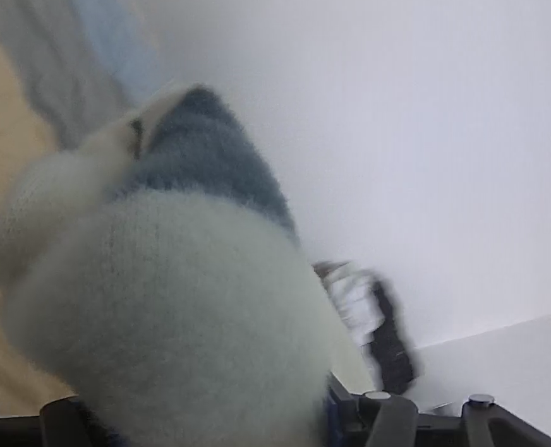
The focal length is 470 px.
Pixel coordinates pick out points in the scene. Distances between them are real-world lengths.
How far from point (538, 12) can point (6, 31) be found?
1.26 metres

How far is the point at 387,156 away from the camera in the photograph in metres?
1.34

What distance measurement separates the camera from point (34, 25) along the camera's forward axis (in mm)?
361

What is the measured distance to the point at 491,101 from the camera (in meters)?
1.22

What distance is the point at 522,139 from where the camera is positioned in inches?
50.21

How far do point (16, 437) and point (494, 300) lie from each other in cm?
176.7

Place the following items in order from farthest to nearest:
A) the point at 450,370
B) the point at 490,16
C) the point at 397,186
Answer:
the point at 450,370 → the point at 397,186 → the point at 490,16

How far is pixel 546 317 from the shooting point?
62.60 inches

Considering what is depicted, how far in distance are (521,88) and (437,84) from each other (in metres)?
0.26

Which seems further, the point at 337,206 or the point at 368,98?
the point at 337,206

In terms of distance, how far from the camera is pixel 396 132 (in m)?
1.30

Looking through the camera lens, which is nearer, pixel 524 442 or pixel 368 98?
pixel 524 442

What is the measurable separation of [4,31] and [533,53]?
1280 millimetres

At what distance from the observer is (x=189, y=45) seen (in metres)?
1.18

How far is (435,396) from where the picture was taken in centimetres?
152.0

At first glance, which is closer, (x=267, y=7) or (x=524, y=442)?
(x=524, y=442)

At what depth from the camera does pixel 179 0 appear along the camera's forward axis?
111.0 centimetres

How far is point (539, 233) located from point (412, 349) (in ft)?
1.97

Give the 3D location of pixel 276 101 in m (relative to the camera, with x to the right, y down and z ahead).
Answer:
(0.006, -0.327, 1.261)

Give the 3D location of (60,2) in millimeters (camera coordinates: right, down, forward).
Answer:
(-209, -229, 413)

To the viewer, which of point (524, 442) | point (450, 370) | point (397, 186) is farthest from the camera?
point (450, 370)

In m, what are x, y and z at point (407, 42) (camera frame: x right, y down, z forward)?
(0.347, -0.473, 1.155)

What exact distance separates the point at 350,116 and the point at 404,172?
0.24 m
